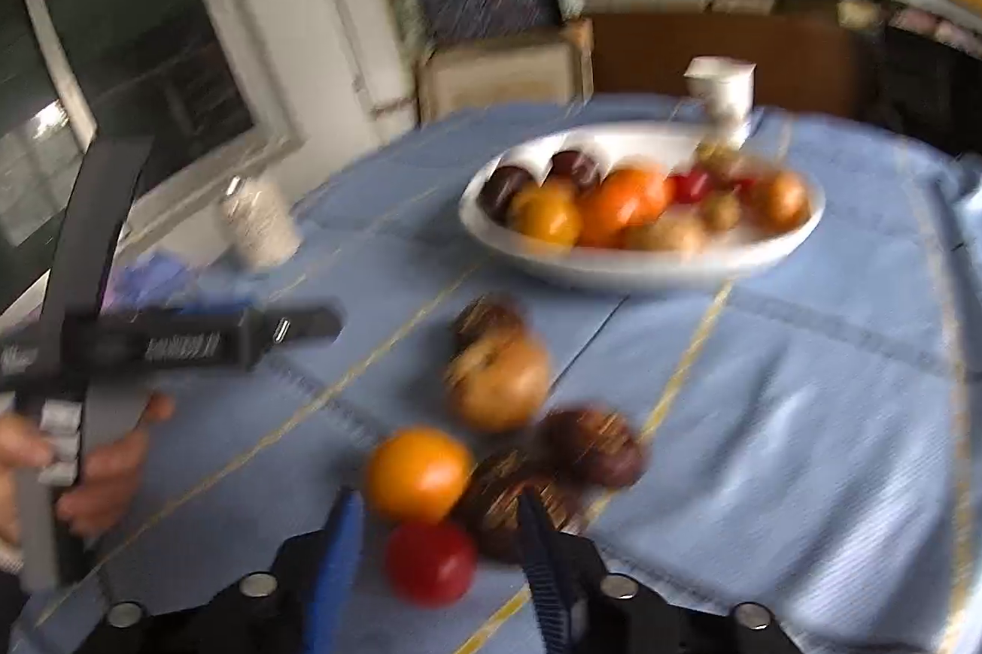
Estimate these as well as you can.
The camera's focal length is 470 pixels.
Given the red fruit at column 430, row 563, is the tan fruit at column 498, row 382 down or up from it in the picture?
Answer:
up
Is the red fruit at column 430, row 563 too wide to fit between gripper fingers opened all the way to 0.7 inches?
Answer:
yes
